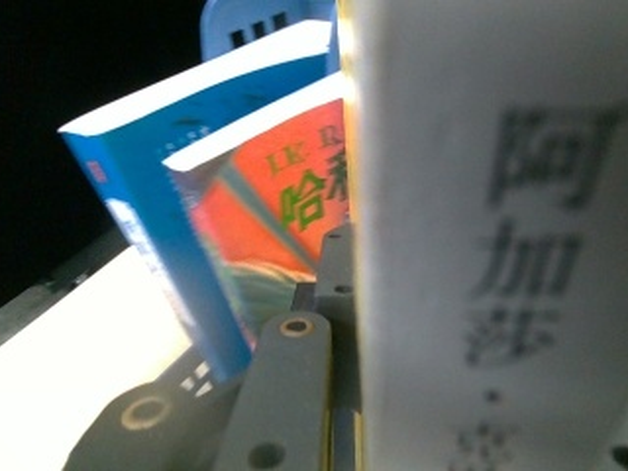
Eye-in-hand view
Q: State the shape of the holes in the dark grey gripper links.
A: Round
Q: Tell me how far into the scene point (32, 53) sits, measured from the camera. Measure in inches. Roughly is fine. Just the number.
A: 22
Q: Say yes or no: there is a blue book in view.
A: Yes, there is a blue book on the left side.
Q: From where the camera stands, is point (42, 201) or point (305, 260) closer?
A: point (305, 260)
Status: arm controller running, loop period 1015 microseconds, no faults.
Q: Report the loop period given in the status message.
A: The loop period is 1015 microseconds.
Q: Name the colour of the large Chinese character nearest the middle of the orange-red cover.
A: Green
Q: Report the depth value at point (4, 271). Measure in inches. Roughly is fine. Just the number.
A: 24
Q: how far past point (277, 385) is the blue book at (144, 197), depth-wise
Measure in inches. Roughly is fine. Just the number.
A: 5
